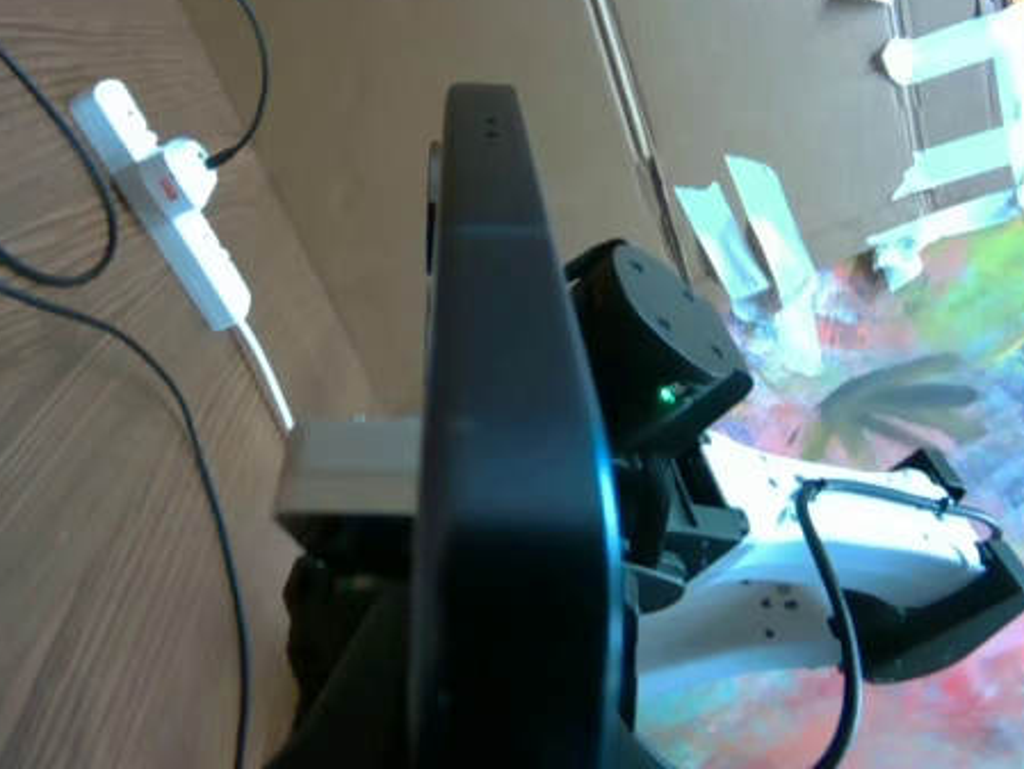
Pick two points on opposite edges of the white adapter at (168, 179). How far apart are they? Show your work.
Actual size ~ 20.0 cm
Opposite edges: (103, 81), (249, 302)
Size in pixels = sqrt((249 - 103)**2 + (302 - 81)**2) = 265 px
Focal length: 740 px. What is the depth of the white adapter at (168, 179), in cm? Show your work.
Depth = focal length * actual size / size in pixels = 740 * 20.0 / 265 = 55.8 cm
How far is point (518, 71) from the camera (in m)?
0.859
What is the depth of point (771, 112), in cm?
87.5
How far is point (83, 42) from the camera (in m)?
0.585
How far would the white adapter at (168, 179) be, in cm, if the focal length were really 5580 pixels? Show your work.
Depth = focal length * actual size / size in pixels = 5580 * 20.0 / 265 = 421.1 cm
